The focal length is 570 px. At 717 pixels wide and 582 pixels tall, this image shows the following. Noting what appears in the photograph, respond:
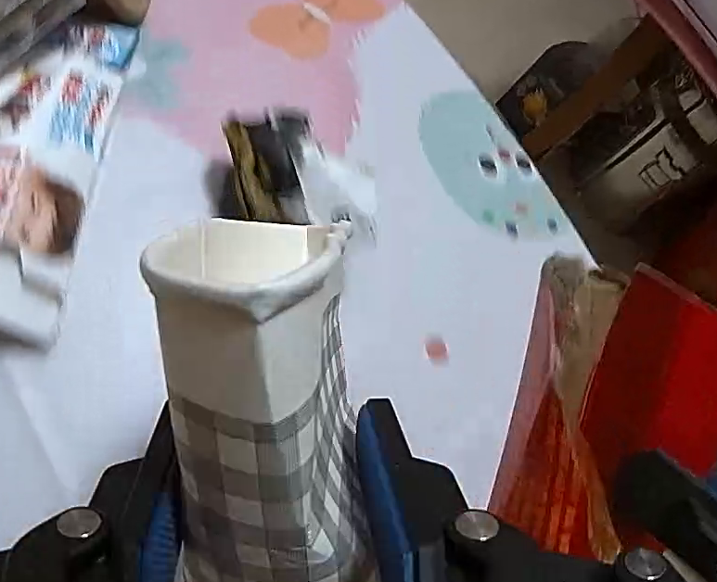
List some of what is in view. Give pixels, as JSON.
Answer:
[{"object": "mat", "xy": [364, 167]}]

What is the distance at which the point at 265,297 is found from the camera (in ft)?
0.24

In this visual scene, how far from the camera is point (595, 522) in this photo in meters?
0.12

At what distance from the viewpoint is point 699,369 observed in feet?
0.40

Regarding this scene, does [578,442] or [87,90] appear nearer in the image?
[578,442]

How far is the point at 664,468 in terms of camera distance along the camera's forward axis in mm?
118

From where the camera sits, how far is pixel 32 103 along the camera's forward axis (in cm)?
21.5

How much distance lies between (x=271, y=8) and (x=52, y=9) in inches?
5.91

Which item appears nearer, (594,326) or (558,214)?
(594,326)

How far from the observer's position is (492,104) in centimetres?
141.7

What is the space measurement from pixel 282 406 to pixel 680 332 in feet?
0.33

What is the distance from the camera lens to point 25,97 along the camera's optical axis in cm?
21.4

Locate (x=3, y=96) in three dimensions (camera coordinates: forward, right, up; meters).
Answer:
(0.209, -0.156, 0.087)

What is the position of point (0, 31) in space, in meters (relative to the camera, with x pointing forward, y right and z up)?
(0.206, -0.161, 0.121)

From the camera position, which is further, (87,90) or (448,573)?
(87,90)

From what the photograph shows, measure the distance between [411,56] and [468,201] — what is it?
4.38 inches

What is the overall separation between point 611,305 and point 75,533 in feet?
0.40

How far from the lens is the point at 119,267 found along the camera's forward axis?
234 millimetres
